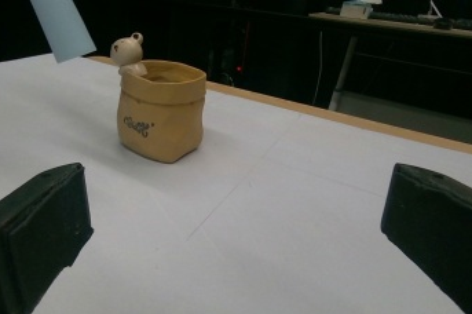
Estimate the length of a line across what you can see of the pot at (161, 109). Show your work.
True size ≈ 7.6 cm
Opposite edges: (120, 97), (204, 97)
Apparent size = 204 − 120 = 84 px
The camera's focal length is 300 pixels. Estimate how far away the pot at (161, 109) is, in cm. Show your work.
Depth = focal length × true size / apparent size = 300 × 7.6 / 84 = 27.1 cm
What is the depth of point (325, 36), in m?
1.51
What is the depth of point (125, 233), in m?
0.20
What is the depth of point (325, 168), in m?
0.30
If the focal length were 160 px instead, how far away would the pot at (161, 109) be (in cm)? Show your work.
Depth = focal length × true size / apparent size = 160 × 7.6 / 84 = 14.5 cm
